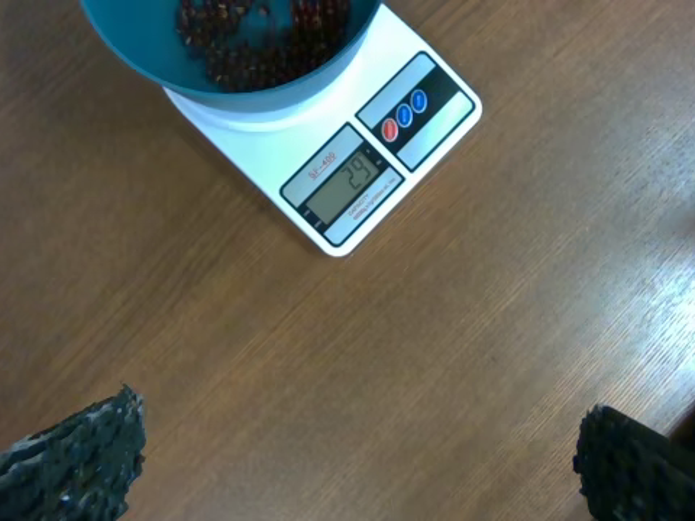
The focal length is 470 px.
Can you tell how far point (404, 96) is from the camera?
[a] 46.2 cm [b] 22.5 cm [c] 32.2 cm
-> [c] 32.2 cm
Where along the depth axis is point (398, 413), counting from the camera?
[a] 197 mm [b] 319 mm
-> [b] 319 mm
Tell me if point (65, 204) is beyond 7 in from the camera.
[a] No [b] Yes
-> [b] Yes
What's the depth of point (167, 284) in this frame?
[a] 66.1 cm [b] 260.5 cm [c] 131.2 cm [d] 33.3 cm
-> [d] 33.3 cm
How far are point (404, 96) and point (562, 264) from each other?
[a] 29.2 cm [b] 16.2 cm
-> [b] 16.2 cm
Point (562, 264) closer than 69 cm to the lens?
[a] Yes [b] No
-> [a] Yes
